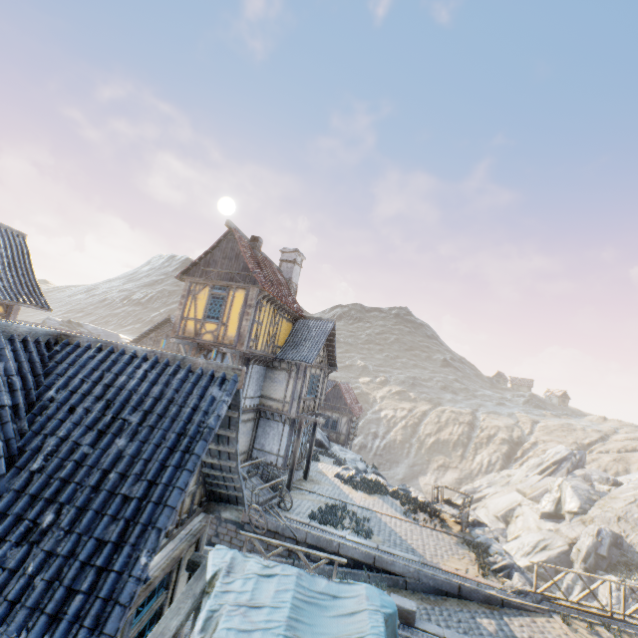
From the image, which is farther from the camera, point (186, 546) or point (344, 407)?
point (344, 407)

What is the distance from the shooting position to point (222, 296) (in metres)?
15.5

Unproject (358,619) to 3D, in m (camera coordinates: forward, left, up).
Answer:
(4.86, -0.60, -4.58)

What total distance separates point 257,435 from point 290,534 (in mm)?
6108

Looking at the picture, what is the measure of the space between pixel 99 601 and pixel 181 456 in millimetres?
1357

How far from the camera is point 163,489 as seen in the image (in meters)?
3.54

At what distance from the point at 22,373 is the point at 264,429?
1547 centimetres

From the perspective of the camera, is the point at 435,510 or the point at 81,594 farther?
the point at 435,510

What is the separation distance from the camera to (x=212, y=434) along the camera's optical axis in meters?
4.12

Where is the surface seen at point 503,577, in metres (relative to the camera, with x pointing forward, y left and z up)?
(12.91, -7.49, -10.47)

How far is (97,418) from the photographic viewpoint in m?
4.12

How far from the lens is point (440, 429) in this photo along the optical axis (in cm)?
6147

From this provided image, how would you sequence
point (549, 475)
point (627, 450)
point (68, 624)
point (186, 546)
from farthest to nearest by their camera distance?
point (627, 450) > point (549, 475) > point (186, 546) > point (68, 624)

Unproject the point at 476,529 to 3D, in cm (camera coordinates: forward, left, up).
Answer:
(1688, -831, -1115)

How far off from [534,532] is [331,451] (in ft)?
78.3

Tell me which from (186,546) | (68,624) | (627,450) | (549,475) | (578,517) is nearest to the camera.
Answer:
(68,624)

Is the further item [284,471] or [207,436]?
[284,471]

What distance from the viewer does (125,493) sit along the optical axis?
3.48 metres

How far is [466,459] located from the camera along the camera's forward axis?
53.2 meters

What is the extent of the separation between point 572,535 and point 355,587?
3622cm

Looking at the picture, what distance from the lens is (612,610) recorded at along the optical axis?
1139 cm

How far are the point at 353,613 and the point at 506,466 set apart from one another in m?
57.6

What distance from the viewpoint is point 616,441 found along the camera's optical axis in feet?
178
